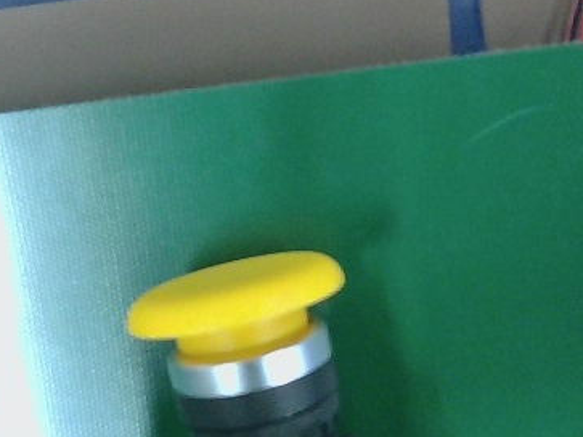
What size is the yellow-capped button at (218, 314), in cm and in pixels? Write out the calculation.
Real span: about 3.9 cm
Edge pixels: (136, 335), (342, 284)
Apparent span = sqrt((342 - 136)^2 + (335 - 284)^2) = 212 px
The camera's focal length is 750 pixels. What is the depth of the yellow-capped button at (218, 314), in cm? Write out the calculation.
Distance = focal length * real span / apparent span = 750 * 3.9 / 212 = 13.8 cm
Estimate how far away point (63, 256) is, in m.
0.154
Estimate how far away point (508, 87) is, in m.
0.142
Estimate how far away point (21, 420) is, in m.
0.161
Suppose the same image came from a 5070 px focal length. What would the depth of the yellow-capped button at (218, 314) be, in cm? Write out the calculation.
Distance = focal length * real span / apparent span = 5070 * 3.9 / 212 = 93.3 cm
